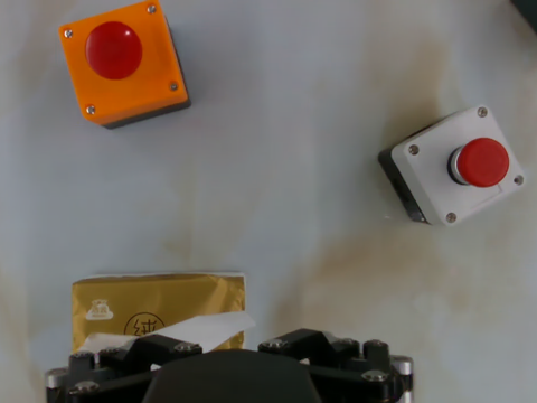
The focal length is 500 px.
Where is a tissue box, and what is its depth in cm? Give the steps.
Location: (129, 306)
Edge pixels: (73, 316), (243, 276)
Apparent size = sqrt((243 - 73)^2 + (316 - 276)^2) = 175 px
True size ≈ 13.7 cm
Depth = focal length * true size / apparent size = 500 * 13.7 / 175 = 39.1 cm
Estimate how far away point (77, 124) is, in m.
0.445
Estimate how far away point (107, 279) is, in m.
0.406
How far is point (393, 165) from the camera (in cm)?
41.9
